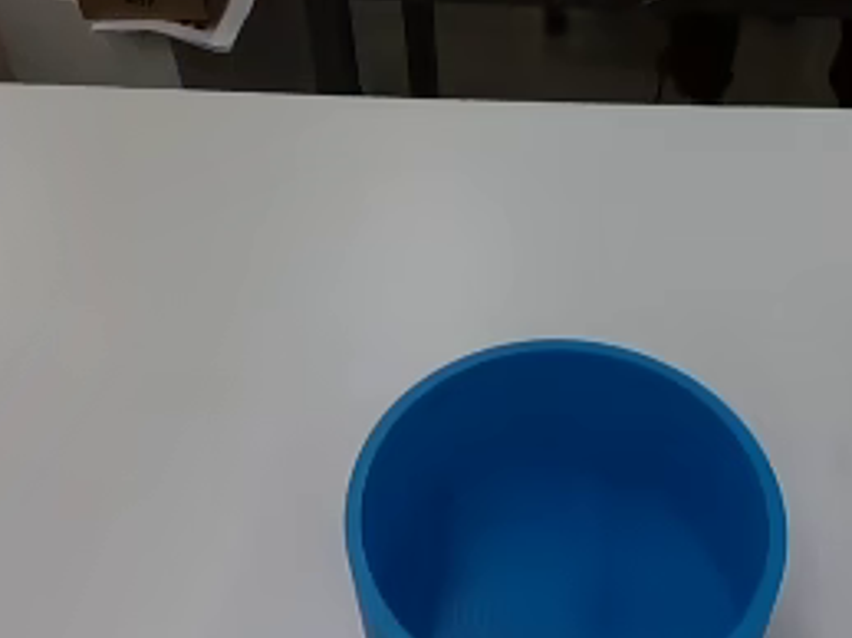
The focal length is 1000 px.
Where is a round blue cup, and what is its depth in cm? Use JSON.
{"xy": [564, 514], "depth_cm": 46.8}
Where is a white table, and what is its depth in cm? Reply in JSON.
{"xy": [175, 300], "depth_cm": 62.1}
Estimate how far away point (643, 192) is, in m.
0.67
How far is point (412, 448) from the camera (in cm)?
41.9
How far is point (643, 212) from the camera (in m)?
0.66
